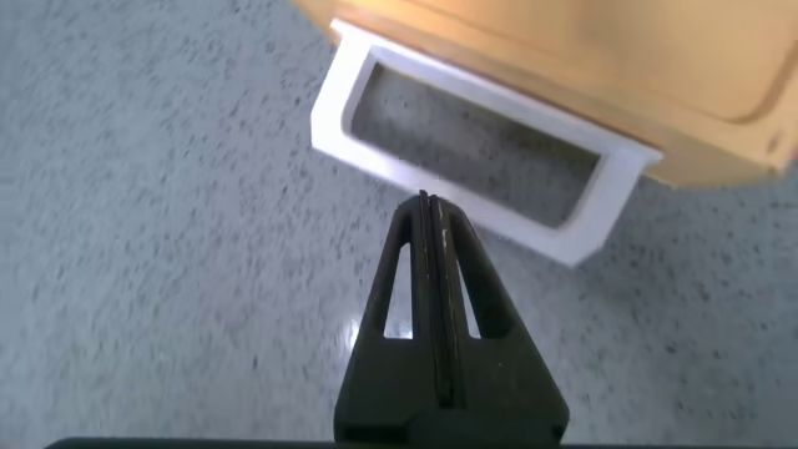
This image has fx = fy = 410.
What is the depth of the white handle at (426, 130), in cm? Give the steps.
Physical span ≈ 14.5 cm
Opposite edges: (321, 88), (620, 210)
Span in pixels = √((620 - 321)² + (210 - 88)²) = 323 px
Depth = focal length · physical span / span in pixels = 410 · 14.5 / 323 = 18.4 cm
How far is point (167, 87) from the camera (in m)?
0.259
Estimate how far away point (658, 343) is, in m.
0.206
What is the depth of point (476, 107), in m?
0.221
